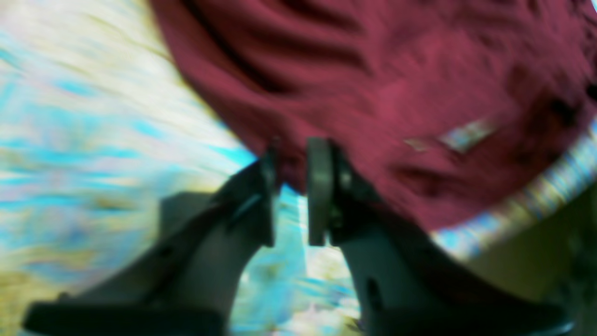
Between point [339, 259] and point [131, 253], the greater distance from the camera belongs to point [339, 259].
The camera is separated from point [204, 16] by 0.149 meters.
The distance separating point [32, 234] and point [303, 261] is roughly 0.141 meters.
From the lens, point [32, 278] is about 0.119 meters away.
Looking through the camera, point [155, 205] is about 0.137 meters away.
The photo places point [32, 234] at a depth of 0.119 meters.
By my estimate, point [303, 261] is 0.165 meters from the camera.
Point [204, 16] lies at a distance from point [32, 278] of about 0.163 meters.
